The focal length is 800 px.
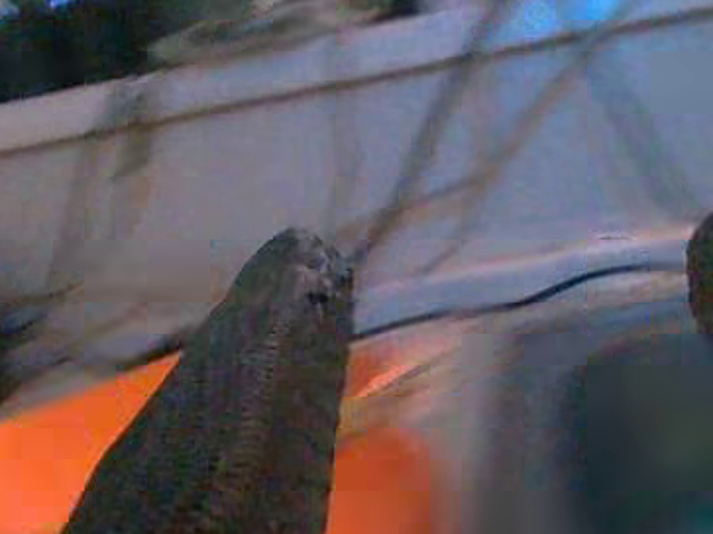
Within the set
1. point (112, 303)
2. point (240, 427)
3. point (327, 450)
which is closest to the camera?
point (240, 427)

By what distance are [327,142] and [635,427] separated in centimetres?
31.0

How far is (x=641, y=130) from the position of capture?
0.573m

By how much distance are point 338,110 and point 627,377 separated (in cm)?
29.3

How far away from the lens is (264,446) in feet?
0.241

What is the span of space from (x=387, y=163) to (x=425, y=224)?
0.189 ft

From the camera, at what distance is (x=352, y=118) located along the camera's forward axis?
0.616m

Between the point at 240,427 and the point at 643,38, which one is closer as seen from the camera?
the point at 240,427

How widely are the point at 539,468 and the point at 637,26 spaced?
13.72 inches

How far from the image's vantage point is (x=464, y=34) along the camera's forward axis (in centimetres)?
57.3

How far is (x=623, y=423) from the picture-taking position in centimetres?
49.5

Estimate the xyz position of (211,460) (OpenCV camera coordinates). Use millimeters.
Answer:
(-12, 16, 69)

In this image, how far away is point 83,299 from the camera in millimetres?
703

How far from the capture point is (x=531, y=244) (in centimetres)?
62.0

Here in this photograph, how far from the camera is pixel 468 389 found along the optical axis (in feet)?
1.585

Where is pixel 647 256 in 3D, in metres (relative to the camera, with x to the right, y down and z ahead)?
(0.223, -0.007, 0.592)

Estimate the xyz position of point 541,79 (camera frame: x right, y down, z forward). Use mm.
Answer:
(138, -140, 580)

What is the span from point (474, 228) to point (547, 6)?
17.9 cm

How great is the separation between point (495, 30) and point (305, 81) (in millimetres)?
150

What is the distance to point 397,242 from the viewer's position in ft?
2.099

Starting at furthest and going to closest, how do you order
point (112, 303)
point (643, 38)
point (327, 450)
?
point (112, 303) > point (643, 38) > point (327, 450)

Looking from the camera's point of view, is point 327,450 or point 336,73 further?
point 336,73

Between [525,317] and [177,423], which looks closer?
[177,423]
